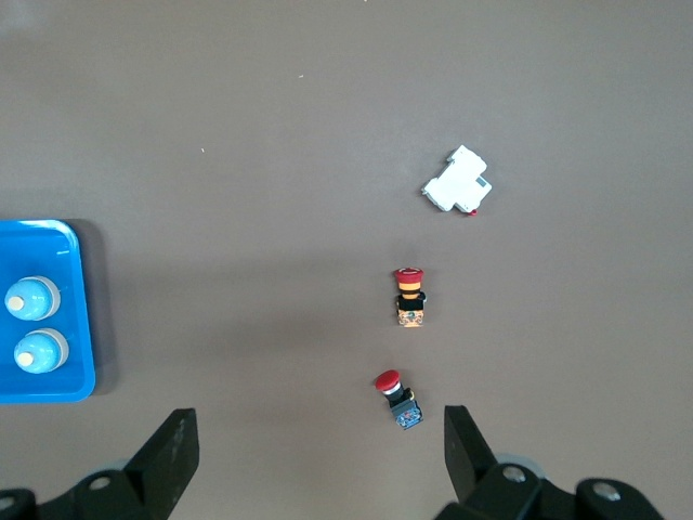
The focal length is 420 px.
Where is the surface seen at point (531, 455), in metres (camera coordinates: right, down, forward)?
(0.271, 0.288, 0.618)

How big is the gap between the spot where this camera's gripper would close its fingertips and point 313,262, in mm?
433

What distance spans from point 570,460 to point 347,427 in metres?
0.335

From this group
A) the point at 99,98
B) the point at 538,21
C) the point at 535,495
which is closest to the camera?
the point at 535,495

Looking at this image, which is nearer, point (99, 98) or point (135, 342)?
point (99, 98)

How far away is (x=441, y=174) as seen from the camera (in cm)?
53.9

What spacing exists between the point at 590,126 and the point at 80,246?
727 millimetres

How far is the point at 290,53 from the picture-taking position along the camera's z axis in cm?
55.3

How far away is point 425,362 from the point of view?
0.605 m

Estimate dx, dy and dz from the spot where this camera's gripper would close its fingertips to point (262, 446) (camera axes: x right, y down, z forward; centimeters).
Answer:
(-12.0, 22.1, 46.9)

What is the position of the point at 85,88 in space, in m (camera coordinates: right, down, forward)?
(-0.362, -0.238, 0.569)

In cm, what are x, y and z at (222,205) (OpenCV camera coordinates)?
(-17.7, -7.9, 58.5)

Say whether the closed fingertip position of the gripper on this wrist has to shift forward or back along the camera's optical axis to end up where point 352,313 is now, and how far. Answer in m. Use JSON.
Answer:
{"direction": "forward", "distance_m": 0.436}

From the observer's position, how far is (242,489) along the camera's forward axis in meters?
0.644

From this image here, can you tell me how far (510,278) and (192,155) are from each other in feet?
1.555

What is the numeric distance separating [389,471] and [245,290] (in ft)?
1.141

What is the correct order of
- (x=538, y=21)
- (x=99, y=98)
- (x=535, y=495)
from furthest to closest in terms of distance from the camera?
(x=99, y=98) → (x=538, y=21) → (x=535, y=495)

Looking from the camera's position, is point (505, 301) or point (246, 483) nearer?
point (505, 301)

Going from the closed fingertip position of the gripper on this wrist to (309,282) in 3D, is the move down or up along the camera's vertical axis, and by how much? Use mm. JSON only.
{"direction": "up", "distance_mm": 31}

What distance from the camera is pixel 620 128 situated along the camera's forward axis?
0.550 metres

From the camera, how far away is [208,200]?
0.585m

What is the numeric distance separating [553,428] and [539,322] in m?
0.164

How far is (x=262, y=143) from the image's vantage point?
22.48 inches

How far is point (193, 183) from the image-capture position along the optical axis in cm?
58.2

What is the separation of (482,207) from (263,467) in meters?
0.503

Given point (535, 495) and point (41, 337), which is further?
point (41, 337)

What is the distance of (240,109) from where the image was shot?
22.28 inches
